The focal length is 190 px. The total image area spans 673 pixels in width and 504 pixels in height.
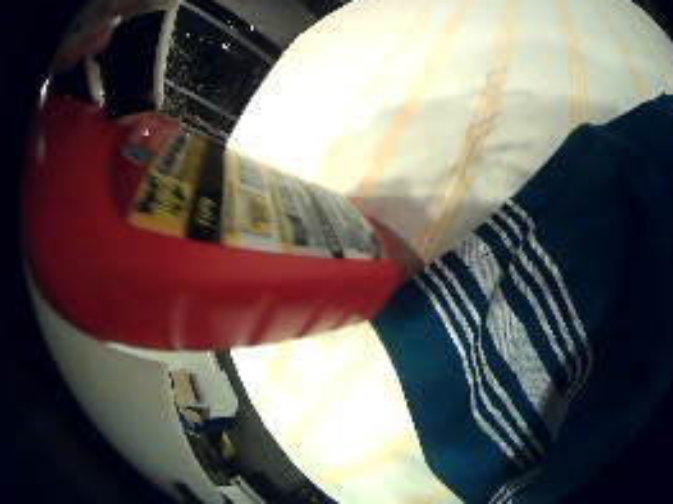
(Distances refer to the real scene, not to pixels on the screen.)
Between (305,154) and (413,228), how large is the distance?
18.4 centimetres

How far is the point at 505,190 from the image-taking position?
3.07 inches

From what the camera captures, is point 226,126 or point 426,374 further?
point 226,126

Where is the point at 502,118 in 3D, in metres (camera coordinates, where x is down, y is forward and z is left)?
(-0.084, 0.076, -0.110)

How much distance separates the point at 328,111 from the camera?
0.22 meters

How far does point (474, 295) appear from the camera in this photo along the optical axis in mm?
79

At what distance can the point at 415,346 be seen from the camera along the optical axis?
0.10 meters

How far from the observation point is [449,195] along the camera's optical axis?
103mm

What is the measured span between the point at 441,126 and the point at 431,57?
0.370 ft

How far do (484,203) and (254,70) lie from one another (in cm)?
336.5

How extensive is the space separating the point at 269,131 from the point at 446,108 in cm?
37.4

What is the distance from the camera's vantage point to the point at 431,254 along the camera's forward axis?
108 millimetres

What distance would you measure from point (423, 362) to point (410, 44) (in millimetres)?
326

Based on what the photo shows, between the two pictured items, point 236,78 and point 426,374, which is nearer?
point 426,374

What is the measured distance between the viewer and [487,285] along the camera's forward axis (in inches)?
2.97

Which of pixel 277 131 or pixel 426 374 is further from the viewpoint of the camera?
pixel 277 131

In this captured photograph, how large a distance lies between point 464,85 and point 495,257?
14.4 cm

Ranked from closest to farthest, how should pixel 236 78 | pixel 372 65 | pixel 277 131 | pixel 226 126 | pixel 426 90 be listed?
pixel 426 90
pixel 372 65
pixel 277 131
pixel 236 78
pixel 226 126

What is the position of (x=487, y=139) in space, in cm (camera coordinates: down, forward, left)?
(-6.9, 8.5, -9.7)

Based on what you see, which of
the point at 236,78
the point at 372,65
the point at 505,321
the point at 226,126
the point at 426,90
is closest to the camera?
the point at 505,321

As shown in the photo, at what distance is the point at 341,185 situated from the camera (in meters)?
0.17

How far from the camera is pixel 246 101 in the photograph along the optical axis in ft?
7.35

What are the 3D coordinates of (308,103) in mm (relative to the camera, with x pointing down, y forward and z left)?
(-248, 268, 59)
